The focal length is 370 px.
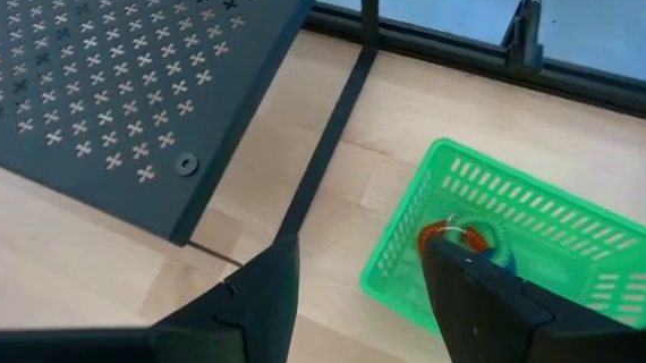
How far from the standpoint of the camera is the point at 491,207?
0.267 meters

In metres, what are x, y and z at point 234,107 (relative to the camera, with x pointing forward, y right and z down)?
(0.155, -0.037, -0.031)

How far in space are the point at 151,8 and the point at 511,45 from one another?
0.267 m

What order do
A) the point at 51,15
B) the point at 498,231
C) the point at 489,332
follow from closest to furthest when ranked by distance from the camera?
the point at 489,332 → the point at 51,15 → the point at 498,231

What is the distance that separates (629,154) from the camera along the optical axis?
0.924ft

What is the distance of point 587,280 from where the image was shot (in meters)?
0.250

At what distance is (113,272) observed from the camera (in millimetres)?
295

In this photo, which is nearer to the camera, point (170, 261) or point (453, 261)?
point (453, 261)

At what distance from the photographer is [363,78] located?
0.333 meters

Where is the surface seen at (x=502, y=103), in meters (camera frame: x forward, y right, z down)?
(0.311, 0.153, -0.066)

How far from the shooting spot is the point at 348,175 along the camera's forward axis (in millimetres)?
303

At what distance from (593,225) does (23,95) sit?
31.7 cm

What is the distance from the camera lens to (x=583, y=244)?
0.801 feet

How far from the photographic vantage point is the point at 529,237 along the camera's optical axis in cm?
26.5

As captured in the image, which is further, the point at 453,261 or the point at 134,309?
the point at 134,309

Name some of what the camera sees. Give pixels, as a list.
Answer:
- green bin (515, 264)

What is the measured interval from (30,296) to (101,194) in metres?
0.227

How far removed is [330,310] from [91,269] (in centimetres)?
19.7
